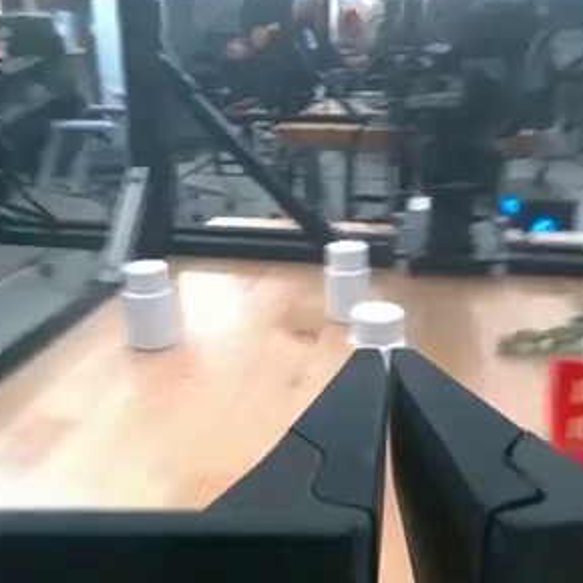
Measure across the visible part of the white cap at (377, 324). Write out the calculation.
Real span ≈ 3.5 cm
Edge pixels: (352, 324), (403, 324)
Span in the image = 403 − 352 = 51 px
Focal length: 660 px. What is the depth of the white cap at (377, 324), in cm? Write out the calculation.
Distance = focal length × real span / span in the image = 660 × 3.5 / 51 = 45.3 cm
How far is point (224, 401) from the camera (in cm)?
48.0
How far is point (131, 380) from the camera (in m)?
0.51
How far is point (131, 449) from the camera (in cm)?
42.1
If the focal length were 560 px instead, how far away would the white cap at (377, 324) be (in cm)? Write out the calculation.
Distance = focal length × real span / span in the image = 560 × 3.5 / 51 = 38.4 cm
